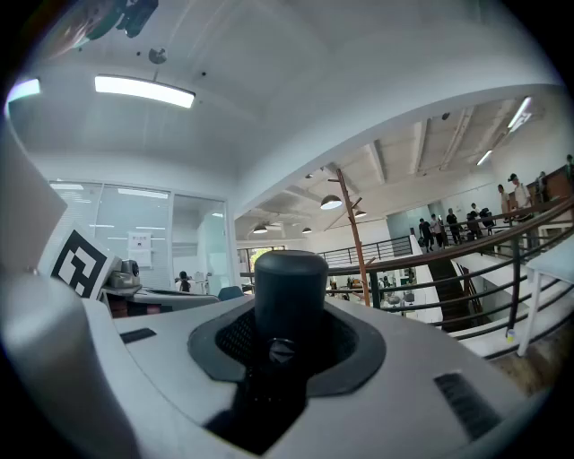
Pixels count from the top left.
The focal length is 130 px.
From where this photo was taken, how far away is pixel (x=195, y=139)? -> 82.3 inches
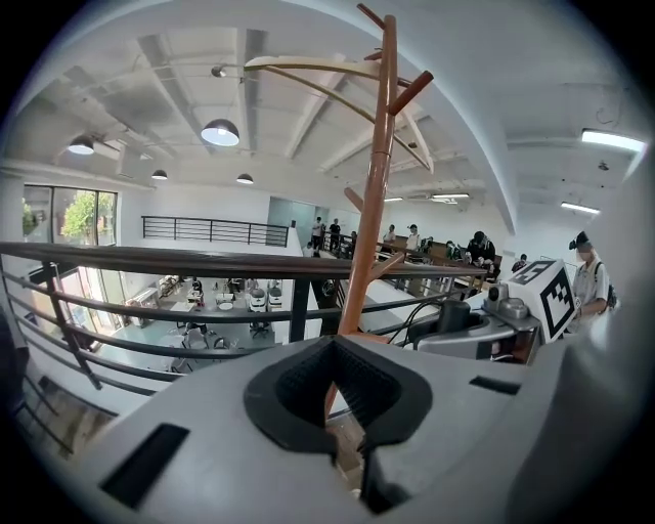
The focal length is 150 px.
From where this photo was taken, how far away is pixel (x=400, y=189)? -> 209.9 inches
